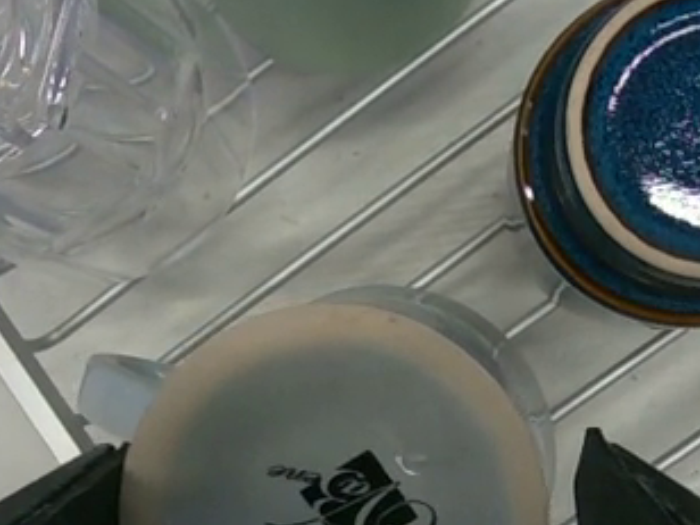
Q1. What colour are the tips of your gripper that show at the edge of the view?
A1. They are black.

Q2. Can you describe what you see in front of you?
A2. I see an upside-down mug between my gripper's dark fingers on a wire rack, with a glossy dish, a clear item and part of a pale green object around it.

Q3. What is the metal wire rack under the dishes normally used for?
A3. It is normally used to hold dishes while they drain and dry.

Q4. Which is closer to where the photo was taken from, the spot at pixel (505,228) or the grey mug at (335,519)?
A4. The grey mug at (335,519).

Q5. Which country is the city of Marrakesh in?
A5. Marrakesh is in Morocco.

